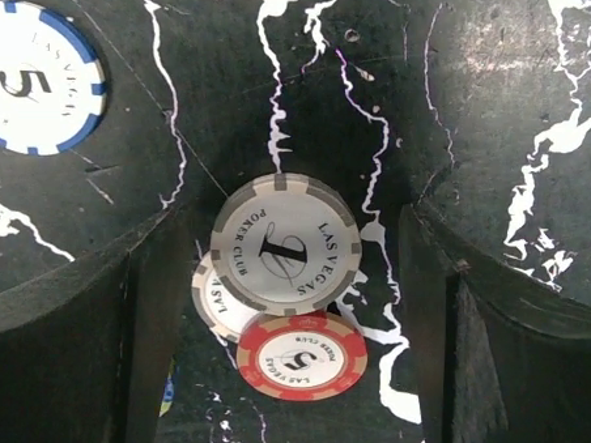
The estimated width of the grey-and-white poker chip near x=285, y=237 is 3.9 cm.
